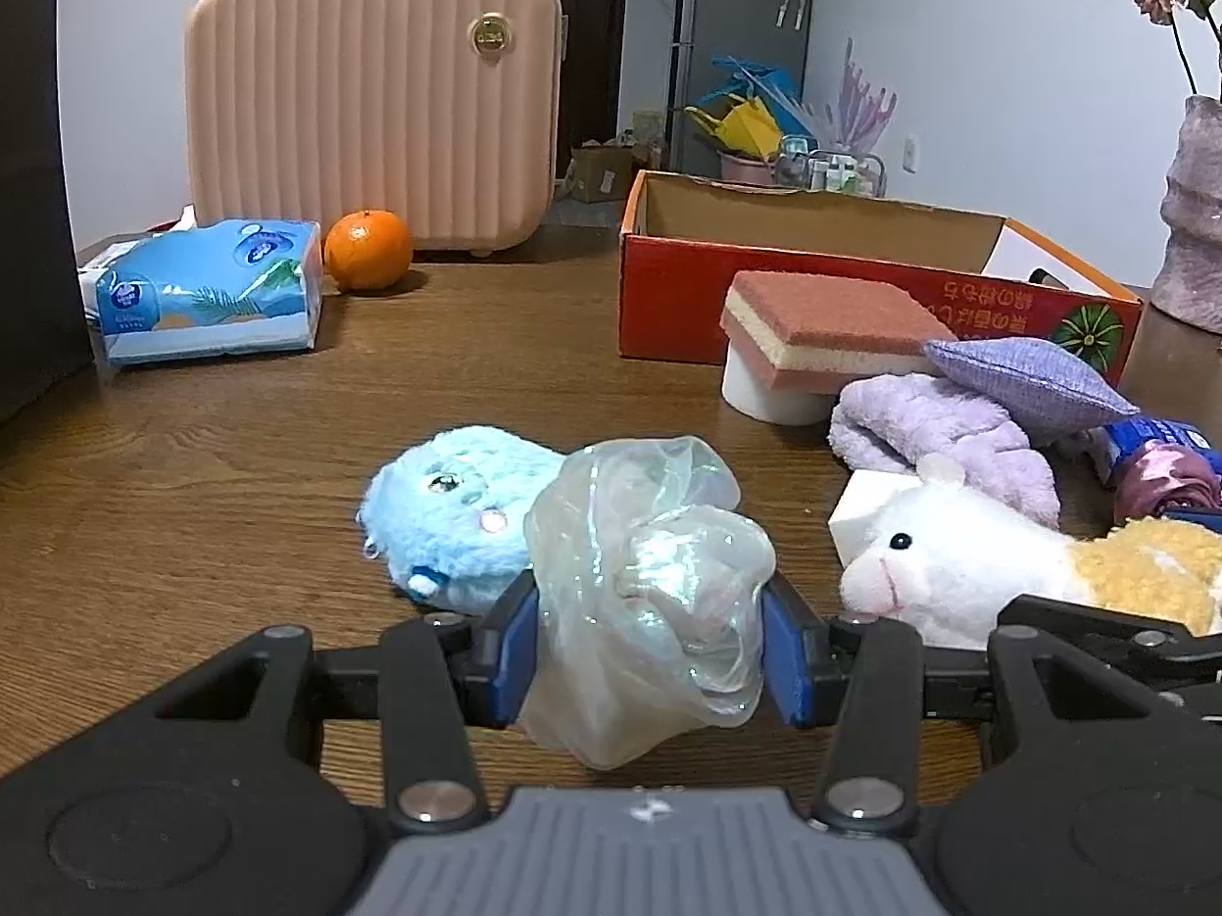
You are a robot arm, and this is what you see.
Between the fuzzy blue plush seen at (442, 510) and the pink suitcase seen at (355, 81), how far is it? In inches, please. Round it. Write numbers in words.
Sixteen inches
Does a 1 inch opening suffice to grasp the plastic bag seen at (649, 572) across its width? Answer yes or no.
No
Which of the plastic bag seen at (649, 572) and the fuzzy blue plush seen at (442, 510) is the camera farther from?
The fuzzy blue plush
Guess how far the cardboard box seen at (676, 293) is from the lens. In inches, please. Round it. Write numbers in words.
Fifteen inches
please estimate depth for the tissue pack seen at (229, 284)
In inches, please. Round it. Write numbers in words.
Fourteen inches
